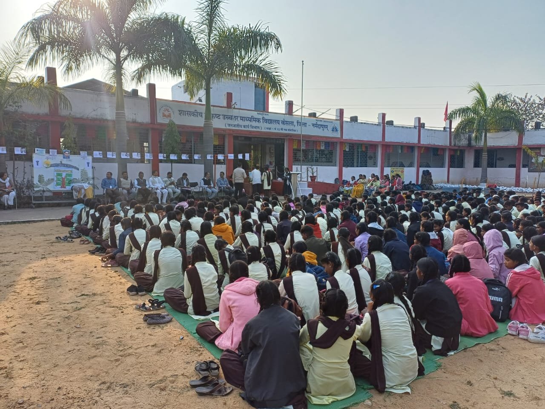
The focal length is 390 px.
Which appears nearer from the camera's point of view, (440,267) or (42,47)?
(440,267)

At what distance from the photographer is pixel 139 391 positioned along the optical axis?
3348 millimetres

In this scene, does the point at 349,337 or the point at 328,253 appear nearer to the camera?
the point at 349,337

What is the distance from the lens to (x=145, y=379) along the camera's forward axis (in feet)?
11.6

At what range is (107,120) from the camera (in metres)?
15.6

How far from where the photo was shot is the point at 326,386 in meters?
3.20

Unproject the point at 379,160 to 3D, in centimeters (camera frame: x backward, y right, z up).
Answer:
(-2650, 723, 299)

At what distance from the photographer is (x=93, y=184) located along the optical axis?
1471 centimetres

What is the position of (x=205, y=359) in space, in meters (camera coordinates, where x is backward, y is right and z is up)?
(-3.92, -0.67, -1.55)

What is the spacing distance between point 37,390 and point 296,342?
7.34 feet

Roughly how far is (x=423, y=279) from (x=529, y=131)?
30.3 m

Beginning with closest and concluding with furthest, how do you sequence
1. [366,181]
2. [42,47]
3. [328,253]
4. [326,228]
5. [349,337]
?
[349,337], [328,253], [326,228], [42,47], [366,181]

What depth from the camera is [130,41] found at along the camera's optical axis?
42.8 feet

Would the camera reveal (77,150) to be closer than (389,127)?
Yes

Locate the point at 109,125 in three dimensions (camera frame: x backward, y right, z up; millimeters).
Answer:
(-15734, -6550, 3160)

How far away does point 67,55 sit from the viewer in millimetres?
13000

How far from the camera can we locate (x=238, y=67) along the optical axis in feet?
49.4

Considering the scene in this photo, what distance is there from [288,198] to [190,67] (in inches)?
275

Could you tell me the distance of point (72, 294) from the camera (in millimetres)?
5637

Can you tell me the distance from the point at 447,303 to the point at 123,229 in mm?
5917

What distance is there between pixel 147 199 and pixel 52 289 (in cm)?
909

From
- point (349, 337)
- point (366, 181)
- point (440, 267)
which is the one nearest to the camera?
point (349, 337)

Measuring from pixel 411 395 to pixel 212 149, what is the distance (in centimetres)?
1382
